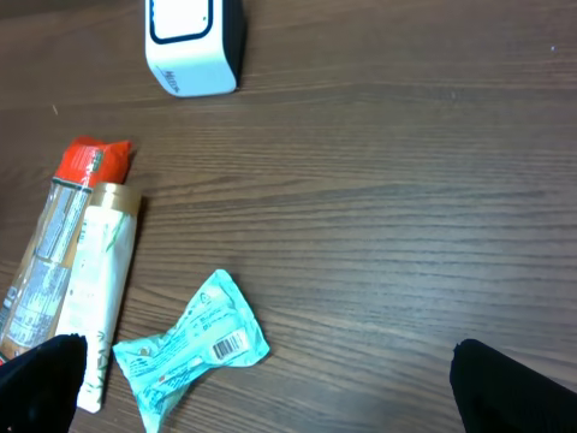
(1) Along the viewing direction, how far away is the point at [555, 336] (cm)?
Solution: 28.1
(2) Along the viewing direction, how far away is the point at [0, 373] (cm)?
Solution: 6.8
(3) Along the viewing direction, how far away is the point at [43, 160] (cm)?
Solution: 47.9
(4) Along the viewing direction, how far away is the point at [438, 120] (cm)?
Solution: 35.0
(5) Along the viewing direction, how far away is the point at [47, 159] (cm)?
Solution: 47.8
(6) Along the viewing direction, how far away is the point at [424, 160] (cm)?
Solution: 34.3
